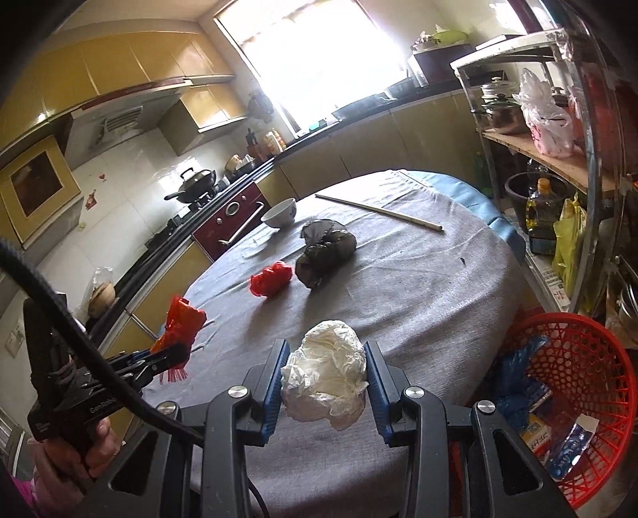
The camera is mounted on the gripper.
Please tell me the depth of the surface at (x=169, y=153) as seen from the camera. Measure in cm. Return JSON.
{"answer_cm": 137.6}

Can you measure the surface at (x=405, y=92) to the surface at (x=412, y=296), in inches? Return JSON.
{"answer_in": 68.2}

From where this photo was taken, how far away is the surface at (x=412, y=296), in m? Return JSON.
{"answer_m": 0.276}

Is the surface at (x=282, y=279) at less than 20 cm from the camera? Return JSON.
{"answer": false}

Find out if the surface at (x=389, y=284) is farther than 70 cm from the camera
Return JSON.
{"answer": false}

